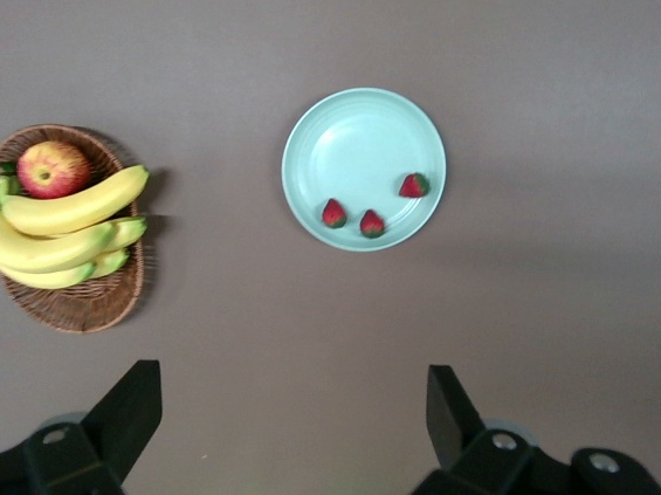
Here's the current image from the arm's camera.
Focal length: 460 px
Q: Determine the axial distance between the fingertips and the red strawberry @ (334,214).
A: about 40.8 centimetres
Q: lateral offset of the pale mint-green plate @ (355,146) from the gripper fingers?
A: right: 4.9 centimetres
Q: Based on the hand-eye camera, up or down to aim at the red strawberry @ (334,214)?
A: up
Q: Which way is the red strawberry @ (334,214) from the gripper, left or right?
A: right
